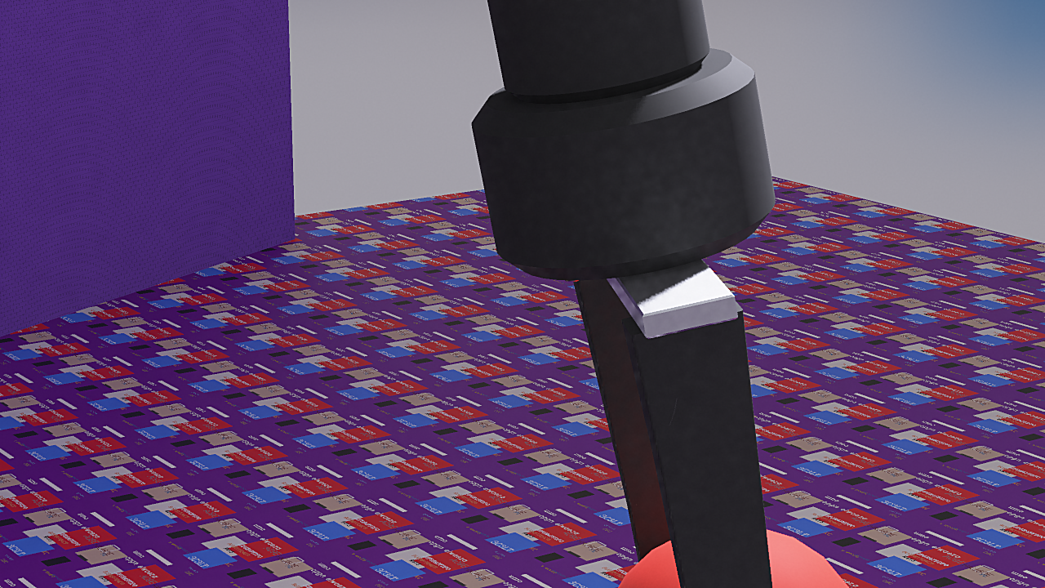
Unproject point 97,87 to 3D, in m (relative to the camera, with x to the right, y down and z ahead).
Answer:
(-0.964, -0.468, 5.206)

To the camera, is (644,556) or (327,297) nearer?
(644,556)

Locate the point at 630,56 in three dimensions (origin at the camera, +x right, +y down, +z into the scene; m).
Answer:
(0.026, -0.056, 0.544)

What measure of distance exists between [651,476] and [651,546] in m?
0.021

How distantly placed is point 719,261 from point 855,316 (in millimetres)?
594

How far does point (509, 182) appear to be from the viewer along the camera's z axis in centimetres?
55.6

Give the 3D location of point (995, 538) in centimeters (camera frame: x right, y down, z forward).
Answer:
(77.9, 40.2, 377.7)

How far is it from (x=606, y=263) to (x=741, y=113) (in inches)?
1.94

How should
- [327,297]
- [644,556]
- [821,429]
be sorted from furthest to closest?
1. [327,297]
2. [821,429]
3. [644,556]

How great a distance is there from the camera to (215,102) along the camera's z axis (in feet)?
18.326

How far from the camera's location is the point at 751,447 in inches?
21.35

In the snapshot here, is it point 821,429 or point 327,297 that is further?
point 327,297

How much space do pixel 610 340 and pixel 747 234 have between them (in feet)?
0.271

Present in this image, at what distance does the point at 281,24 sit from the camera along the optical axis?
5.781 m

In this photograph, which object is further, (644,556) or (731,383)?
(644,556)

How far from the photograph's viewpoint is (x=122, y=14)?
206.63 inches

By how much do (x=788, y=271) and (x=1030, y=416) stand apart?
4.038 feet

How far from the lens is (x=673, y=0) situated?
0.548 m

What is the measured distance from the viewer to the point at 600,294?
2.070ft

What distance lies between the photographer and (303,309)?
17.219 feet

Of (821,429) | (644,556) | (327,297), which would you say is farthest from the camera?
(327,297)

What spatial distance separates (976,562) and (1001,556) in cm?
5.2

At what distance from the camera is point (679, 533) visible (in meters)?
0.548
